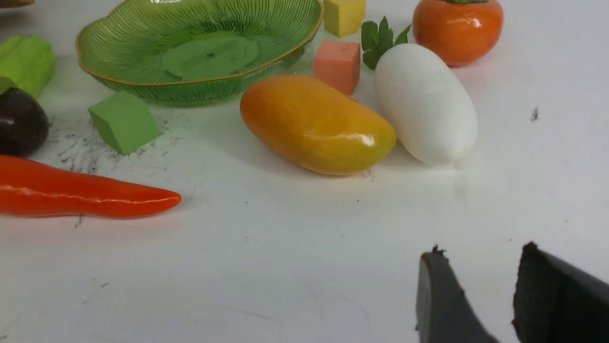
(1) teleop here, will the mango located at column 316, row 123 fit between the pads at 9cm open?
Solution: Yes
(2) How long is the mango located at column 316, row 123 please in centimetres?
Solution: 11.2
